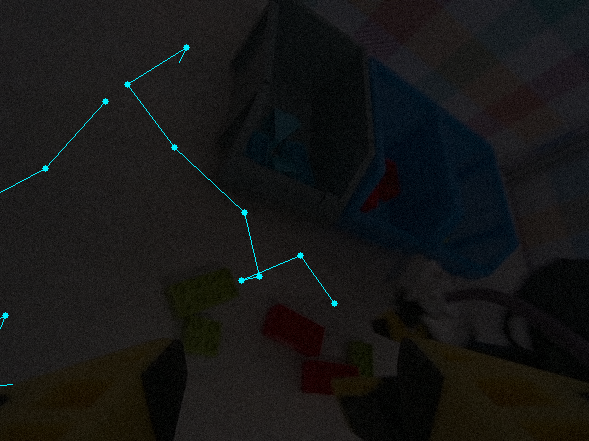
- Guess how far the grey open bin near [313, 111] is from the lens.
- Roughly 0.556 metres
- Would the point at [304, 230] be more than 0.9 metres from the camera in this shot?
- No
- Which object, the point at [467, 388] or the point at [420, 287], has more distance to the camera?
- The point at [420, 287]
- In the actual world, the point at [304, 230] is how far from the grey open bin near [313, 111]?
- Roughly 0.206 metres
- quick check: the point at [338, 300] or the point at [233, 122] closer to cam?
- The point at [233, 122]
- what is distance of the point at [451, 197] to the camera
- Roughly 0.485 metres
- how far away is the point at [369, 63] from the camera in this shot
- Roughly 0.495 metres
